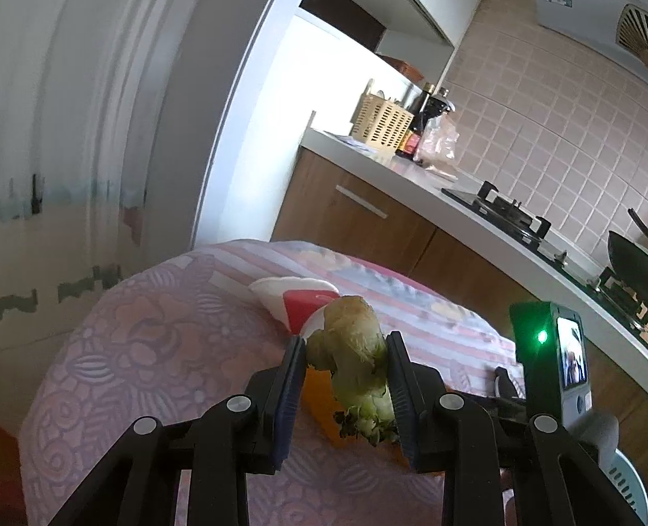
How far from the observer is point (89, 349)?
0.577 feet

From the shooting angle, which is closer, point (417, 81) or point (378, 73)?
point (378, 73)

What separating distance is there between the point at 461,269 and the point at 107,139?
0.924 meters

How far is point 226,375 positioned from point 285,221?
660 millimetres

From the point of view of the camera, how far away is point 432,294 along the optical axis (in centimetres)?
46.0

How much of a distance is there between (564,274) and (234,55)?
2.579ft

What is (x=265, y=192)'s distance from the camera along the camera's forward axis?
2.512ft

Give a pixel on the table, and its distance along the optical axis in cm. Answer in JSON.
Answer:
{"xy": [142, 337], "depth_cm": 20.8}

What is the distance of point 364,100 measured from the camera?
0.789m

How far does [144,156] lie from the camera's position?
77.0cm

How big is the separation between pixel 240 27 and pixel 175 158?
348 millimetres

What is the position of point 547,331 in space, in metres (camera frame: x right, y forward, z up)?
(0.125, 0.143, -0.039)

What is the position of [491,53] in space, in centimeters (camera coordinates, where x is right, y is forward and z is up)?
(61.4, 87.7, 79.8)

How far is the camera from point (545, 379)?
13.6cm

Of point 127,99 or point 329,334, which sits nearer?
point 329,334

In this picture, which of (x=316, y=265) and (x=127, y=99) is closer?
(x=316, y=265)

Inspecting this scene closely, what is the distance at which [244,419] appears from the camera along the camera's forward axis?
0.070m

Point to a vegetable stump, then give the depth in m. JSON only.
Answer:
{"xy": [354, 357], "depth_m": 0.104}

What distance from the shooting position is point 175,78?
0.662 meters
